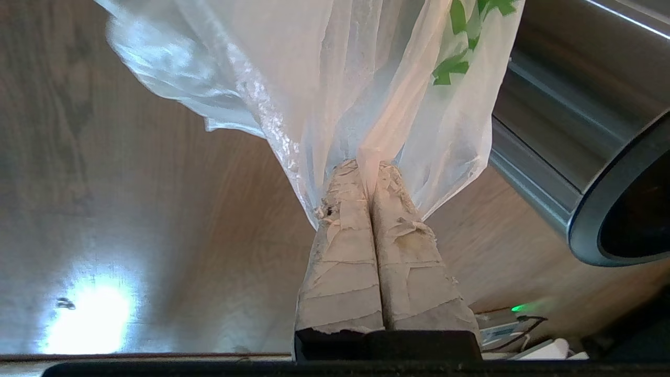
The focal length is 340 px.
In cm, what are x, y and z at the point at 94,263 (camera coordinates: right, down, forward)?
(-46.5, 13.9, 64.6)

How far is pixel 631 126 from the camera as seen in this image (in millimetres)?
256

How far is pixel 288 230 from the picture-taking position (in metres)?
0.680

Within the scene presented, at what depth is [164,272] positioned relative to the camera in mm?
699

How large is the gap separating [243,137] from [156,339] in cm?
67.9

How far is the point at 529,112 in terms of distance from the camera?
0.324 meters

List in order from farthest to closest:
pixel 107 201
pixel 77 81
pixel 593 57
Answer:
pixel 107 201 > pixel 77 81 > pixel 593 57

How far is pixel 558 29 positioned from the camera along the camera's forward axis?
0.321 m

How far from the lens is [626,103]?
262 millimetres

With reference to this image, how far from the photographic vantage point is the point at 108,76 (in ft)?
1.374

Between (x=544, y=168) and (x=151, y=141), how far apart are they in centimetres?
49.7

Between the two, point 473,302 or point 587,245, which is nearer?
point 587,245

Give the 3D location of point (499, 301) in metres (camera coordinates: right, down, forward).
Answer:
(0.505, 0.340, 1.034)

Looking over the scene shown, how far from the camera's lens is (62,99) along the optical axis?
428 millimetres

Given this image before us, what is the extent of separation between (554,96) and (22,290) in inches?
37.04

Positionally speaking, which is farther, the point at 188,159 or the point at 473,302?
the point at 473,302

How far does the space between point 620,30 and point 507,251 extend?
66.0 centimetres
